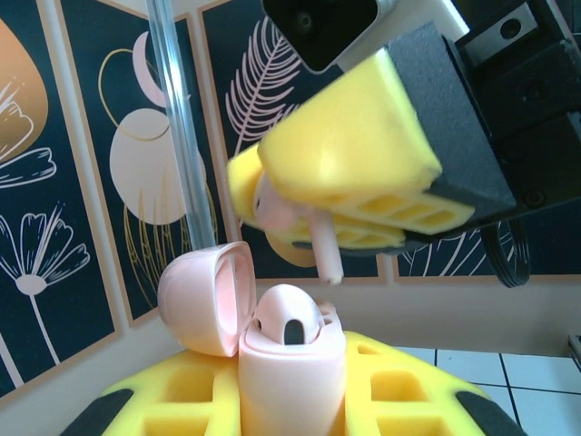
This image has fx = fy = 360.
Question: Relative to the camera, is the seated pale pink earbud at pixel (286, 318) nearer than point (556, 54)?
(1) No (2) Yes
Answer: (2) Yes

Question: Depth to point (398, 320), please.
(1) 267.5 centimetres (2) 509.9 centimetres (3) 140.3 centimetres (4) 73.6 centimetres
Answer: (4) 73.6 centimetres

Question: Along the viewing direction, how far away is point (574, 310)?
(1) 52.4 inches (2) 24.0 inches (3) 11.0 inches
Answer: (2) 24.0 inches

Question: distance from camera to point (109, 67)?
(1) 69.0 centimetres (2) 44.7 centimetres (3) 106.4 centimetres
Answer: (1) 69.0 centimetres

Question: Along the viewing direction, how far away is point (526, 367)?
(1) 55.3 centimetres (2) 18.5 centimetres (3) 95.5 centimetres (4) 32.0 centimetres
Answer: (1) 55.3 centimetres

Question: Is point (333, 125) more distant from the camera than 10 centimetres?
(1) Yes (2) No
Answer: (2) No

